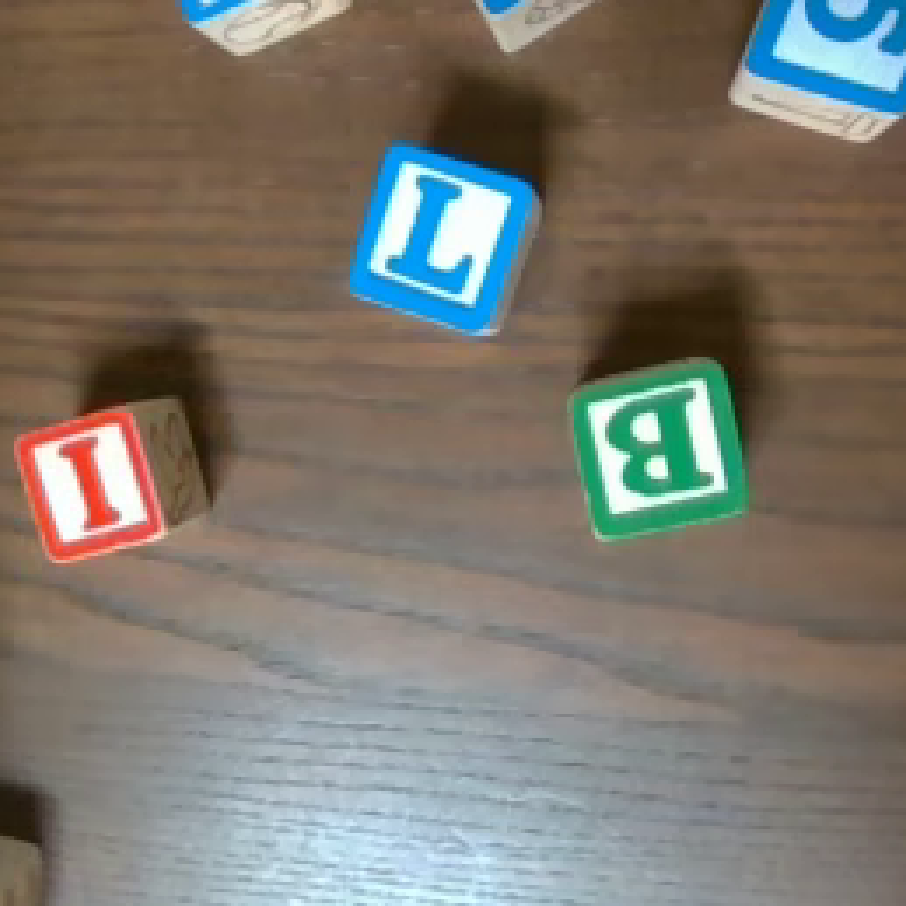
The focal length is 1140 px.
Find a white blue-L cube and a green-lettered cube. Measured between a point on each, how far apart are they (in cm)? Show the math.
White blue-L cube: pixel (456, 211), depth ≈ 21.9 cm
Green-lettered cube: pixel (648, 418), depth ≈ 21.8 cm
Gap in the image plane ≈ 5.4 cm
Depth gap = 21.9 - 21.8 = 0.1 cm
Distance = √(gap in the image plane² + depth gap²) = √(5.4² + 0.1²) = 5.4 cm
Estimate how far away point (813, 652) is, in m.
0.250
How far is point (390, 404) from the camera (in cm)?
26.0
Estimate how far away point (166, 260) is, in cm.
26.5
